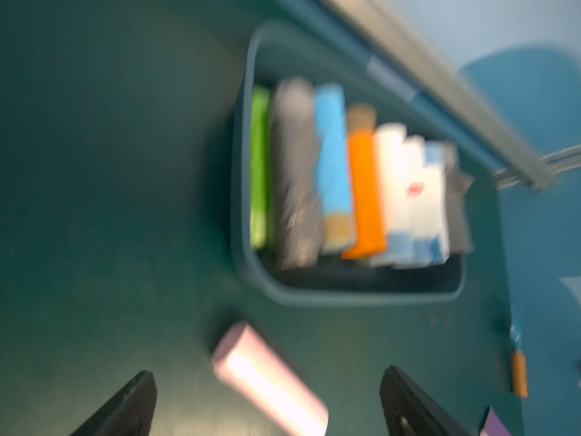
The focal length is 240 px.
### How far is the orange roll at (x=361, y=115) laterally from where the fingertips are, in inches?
My estimate is 4.1in to the right.

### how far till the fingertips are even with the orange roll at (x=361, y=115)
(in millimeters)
Looks like 225mm.

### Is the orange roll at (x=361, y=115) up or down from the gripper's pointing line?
It's up in the gripper's frame.

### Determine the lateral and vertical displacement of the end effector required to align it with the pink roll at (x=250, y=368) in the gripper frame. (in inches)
Go 0.5in to the left and 4.1in down.

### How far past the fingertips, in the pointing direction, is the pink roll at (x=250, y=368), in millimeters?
78mm forward.

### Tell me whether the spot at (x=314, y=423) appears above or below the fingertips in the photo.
The spot at (x=314, y=423) appears below the fingertips in the photo.

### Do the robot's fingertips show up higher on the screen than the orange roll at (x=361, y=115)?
No.

